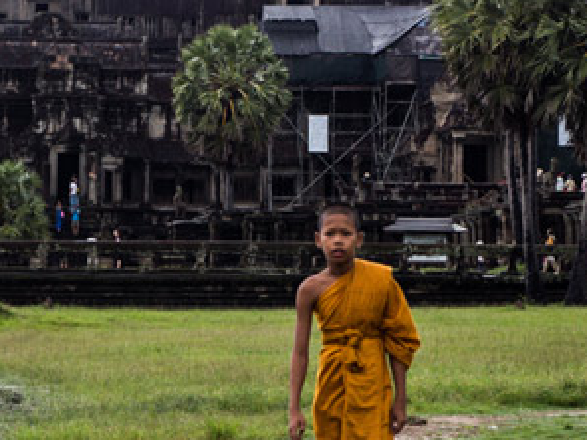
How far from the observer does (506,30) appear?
4164 centimetres

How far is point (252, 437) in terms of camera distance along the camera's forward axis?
593 inches

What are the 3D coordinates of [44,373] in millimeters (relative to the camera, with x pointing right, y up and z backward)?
(-3054, -1887, -22102)

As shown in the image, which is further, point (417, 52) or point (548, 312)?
point (417, 52)

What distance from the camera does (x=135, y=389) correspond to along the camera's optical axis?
19240 millimetres

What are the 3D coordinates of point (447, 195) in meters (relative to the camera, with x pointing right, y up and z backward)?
(5.51, 0.89, -64.93)

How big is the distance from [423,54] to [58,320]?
148 ft

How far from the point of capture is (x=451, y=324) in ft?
108

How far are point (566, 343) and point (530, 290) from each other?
17.1 m

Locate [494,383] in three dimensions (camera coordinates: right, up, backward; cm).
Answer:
(209, -170, -1887)

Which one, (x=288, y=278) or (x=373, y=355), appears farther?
(x=288, y=278)

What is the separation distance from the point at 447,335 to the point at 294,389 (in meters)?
20.2

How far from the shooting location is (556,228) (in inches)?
2311

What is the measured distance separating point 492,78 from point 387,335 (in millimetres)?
34260

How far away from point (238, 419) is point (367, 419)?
826 cm

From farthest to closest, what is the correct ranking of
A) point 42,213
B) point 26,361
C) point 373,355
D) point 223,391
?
point 42,213 > point 26,361 > point 223,391 > point 373,355

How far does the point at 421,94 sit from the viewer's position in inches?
3022

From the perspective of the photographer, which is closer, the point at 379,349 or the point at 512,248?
the point at 379,349

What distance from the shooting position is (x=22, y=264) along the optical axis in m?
47.4

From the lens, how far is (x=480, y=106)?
43040mm

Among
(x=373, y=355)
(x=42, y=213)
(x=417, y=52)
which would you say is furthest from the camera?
(x=417, y=52)

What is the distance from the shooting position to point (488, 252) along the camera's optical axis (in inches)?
1823

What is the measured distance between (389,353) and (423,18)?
7104cm
